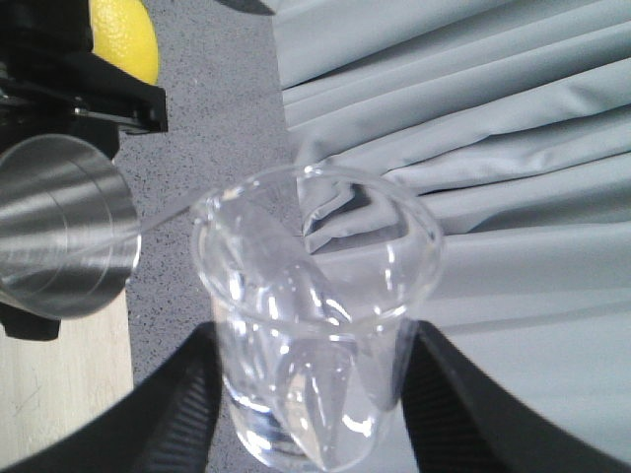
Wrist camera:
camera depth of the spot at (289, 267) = 127 mm
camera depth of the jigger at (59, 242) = 132 mm
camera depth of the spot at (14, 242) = 125 mm
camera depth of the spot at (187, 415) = 85 mm
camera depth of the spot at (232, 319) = 103 mm
